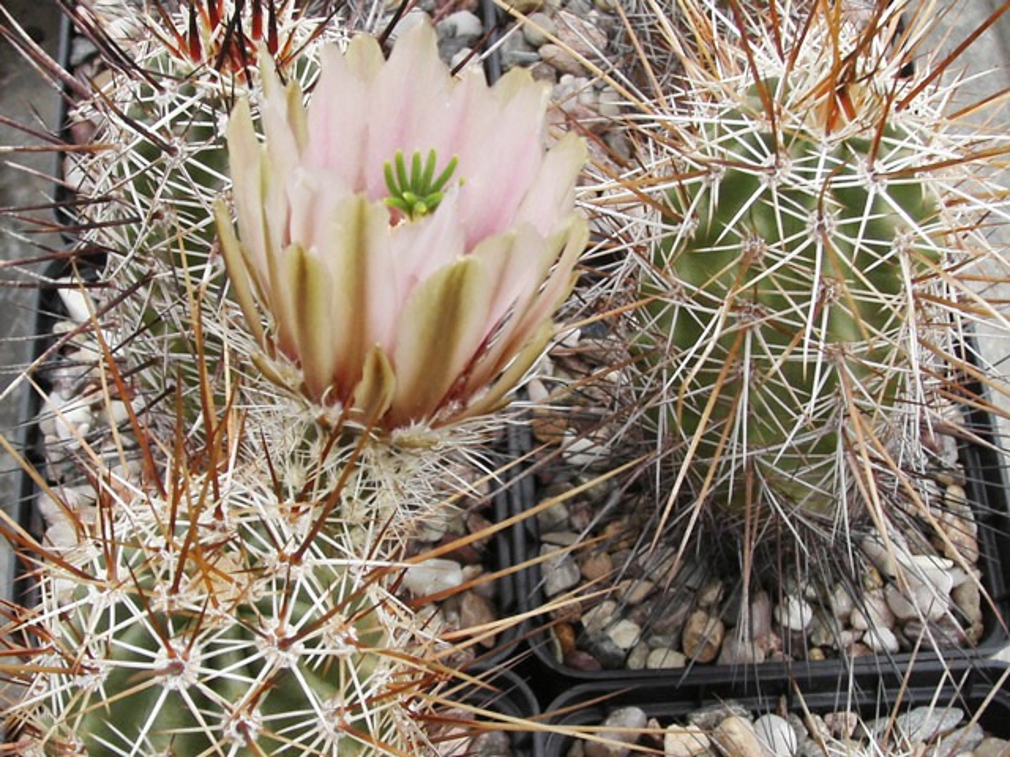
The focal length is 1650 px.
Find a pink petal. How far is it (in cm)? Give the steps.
Position in the image: (343, 109)
Opposite edges: (335, 174), (355, 38)
Size in pixels = sqrt((355 - 335)^2 + (174 - 38)^2) = 137 px
Actual size ≈ 1.9 cm
Distance from the camera = focal length * actual size / size in pixels = 1650 * 1.9 / 137 = 22.9 cm
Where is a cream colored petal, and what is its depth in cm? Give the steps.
Position in the image: (359, 283)
Opposite edges: (346, 399), (360, 194)
Size in pixels = sqrt((360 - 346)^2 + (399 - 194)^2) = 205 px
Actual size ≈ 2.7 cm
Distance from the camera = focal length * actual size / size in pixels = 1650 * 2.7 / 205 = 21.7 cm
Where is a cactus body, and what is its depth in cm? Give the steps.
Position in the image: (788, 295)
Opposite edges: (744, 500), (813, 134)
Size in pixels = sqrt((813 - 744)^2 + (500 - 134)^2) = 372 px
Actual size ≈ 6.5 cm
Distance from the camera = focal length * actual size / size in pixels = 1650 * 6.5 / 372 = 28.8 cm
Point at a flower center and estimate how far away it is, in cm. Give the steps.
Position in the image: (417, 183)
Opposite edges: (385, 202), (456, 160)
Size in pixels = sqrt((456 - 385)^2 + (202 - 160)^2) = 82 px
Actual size ≈ 1.1 cm
Distance from the camera = focal length * actual size / size in pixels = 1650 * 1.1 / 82 = 22.1 cm
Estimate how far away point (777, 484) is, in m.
0.32
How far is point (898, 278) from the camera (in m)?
0.28
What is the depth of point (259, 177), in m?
0.22
